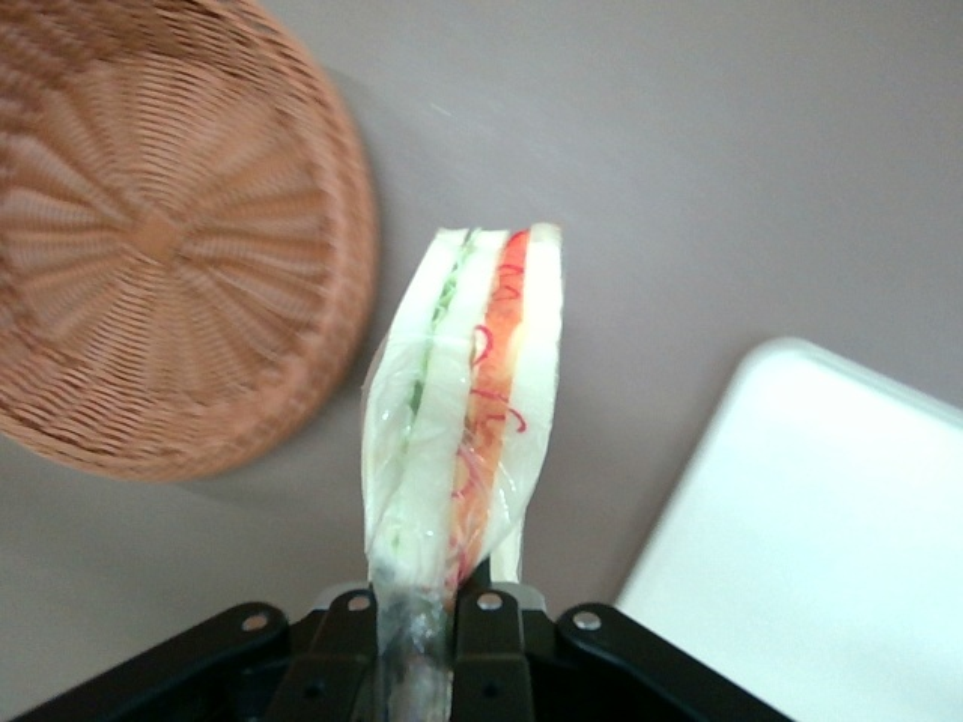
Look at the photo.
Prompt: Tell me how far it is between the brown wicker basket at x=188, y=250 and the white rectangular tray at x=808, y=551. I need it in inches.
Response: approximately 18.0 inches

